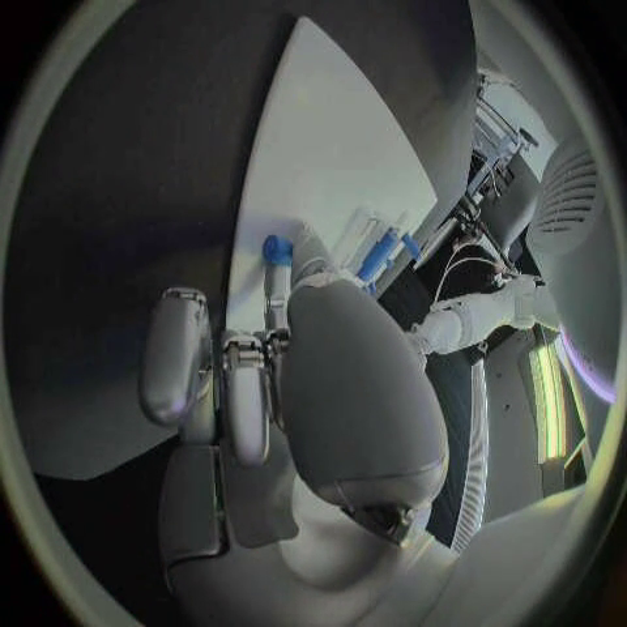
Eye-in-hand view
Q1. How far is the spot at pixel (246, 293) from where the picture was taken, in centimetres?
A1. The camera is 13 centimetres from the spot at pixel (246, 293).

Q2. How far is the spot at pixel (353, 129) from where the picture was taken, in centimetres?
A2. The camera is 8 centimetres from the spot at pixel (353, 129).

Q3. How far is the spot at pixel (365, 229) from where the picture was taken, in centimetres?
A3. The camera is 15 centimetres from the spot at pixel (365, 229).

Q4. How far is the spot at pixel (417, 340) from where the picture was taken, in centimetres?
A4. The camera is 40 centimetres from the spot at pixel (417, 340).

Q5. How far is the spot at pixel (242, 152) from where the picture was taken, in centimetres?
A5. The camera is 6 centimetres from the spot at pixel (242, 152).

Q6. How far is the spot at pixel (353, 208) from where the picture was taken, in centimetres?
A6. The camera is 14 centimetres from the spot at pixel (353, 208).

